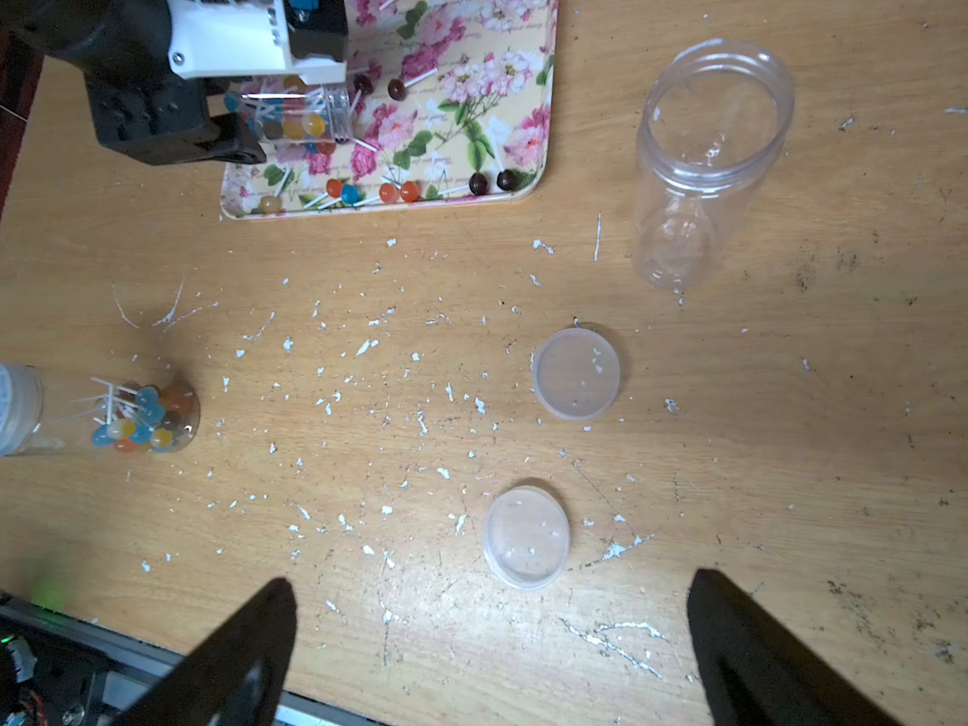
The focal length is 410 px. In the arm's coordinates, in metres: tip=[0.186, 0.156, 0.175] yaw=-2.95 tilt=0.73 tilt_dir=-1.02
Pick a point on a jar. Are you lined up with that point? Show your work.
Jar: at (700, 102)
Where the gripper would land if lowered vertically: (569, 510)
Offset right in the image ~ 0.068 m
Offset up in the image ~ 0.158 m
Image right, in the arm's axes = (cos(yaw), sin(yaw)) = (cos(-2.95), sin(-2.95)) = (-0.982, -0.190)
Image up, in the arm's axes = (-sin(yaw), cos(yaw)) = (0.190, -0.982)
Move = offset right * image right + offset up * image up = 0.068 * (-0.982, -0.190) + 0.158 * (0.190, -0.982) = (-0.037, -0.168) m
New position = tip + move = (0.186, 0.156) + (-0.037, -0.168) = (0.149, -0.012) m
Distance to move = sqrt((-0.037)**2 + (-0.168)**2) = 0.172 m
Lined up (within 0.02 m)? 0.172 >= 0.02, so no
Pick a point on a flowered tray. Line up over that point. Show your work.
Flowered tray: at (472, 120)
Where the gripper would land if lowered vertically: (569, 510)
Offset right in the image ~ -0.064 m
Offset up in the image ~ 0.268 m
Image right, in the arm's axes = (cos(yaw), sin(yaw)) = (cos(-2.95), sin(-2.95)) = (-0.982, -0.190)
Image up, in the arm's axes = (-sin(yaw), cos(yaw)) = (0.190, -0.982)
Move = offset right * image right + offset up * image up = -0.064 * (-0.982, -0.190) + 0.268 * (0.190, -0.982) = (0.114, -0.251) m
New position = tip + move = (0.186, 0.156) + (0.114, -0.251) = (0.300, -0.095) m
Distance to move = sqrt(0.114**2 + (-0.251)**2) = 0.276 m
Lined up before the move (within 0.02 m)? 0.276 >= 0.02, so no
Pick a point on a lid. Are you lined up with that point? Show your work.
Lid: at (573, 368)
Where the gripper would land if lowered vertically: (569, 510)
Offset right in the image ~ 0.006 m
Offset up in the image ~ 0.082 m
Image right, in the arm's axes = (cos(yaw), sin(yaw)) = (cos(-2.95), sin(-2.95)) = (-0.982, -0.190)
Image up, in the arm's axes = (-sin(yaw), cos(yaw)) = (0.190, -0.982)
Move = offset right * image right + offset up * image up = 0.006 * (-0.982, -0.190) + 0.082 * (0.190, -0.982) = (0.010, -0.082) m
New position = tip + move = (0.186, 0.156) + (0.010, -0.082) = (0.196, 0.074) m
Distance to move = sqrt(0.010**2 + (-0.082)**2) = 0.083 m
Lined up (within 0.02 m)? 0.083 >= 0.02, so no
